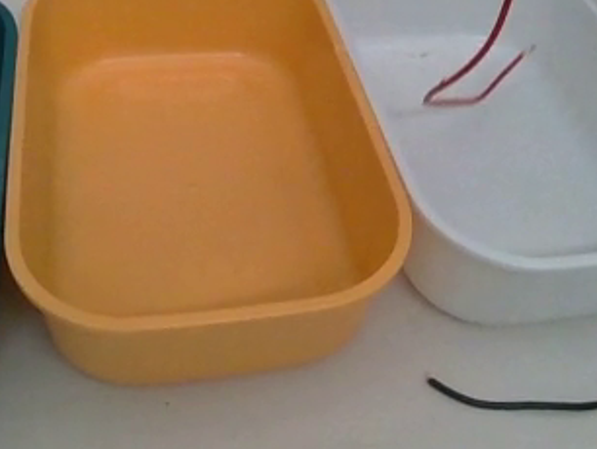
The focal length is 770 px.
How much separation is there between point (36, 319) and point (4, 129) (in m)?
0.086

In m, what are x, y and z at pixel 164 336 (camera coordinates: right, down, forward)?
(-0.049, 0.040, 0.283)

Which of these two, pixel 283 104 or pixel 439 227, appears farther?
pixel 283 104

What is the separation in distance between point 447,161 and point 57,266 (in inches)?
8.65

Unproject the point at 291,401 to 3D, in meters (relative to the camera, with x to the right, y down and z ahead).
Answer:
(-0.003, 0.074, 0.335)

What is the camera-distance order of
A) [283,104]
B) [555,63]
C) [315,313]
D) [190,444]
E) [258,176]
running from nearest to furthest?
1. [315,313]
2. [190,444]
3. [258,176]
4. [283,104]
5. [555,63]

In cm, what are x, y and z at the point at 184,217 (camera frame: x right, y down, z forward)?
(-5.8, -0.4, 38.9)

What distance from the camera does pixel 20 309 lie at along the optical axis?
347 millimetres

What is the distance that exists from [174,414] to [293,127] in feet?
0.600

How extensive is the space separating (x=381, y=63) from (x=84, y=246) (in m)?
0.227

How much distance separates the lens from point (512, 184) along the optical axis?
43.2 cm

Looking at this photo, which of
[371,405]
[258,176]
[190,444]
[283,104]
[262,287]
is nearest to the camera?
[190,444]

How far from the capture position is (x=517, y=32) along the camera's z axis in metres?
0.502

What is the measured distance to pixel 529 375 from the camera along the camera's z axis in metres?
0.357

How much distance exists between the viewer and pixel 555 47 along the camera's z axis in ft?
1.583

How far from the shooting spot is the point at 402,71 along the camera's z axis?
1.598ft

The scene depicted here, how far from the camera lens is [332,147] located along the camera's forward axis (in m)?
0.403

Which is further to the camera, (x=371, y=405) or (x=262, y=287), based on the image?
(x=262, y=287)

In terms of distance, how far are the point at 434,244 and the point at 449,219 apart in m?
0.080

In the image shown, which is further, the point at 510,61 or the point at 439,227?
the point at 510,61

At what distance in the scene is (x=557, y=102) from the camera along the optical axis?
476mm

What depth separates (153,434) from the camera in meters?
0.319

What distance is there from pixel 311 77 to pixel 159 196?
111 mm
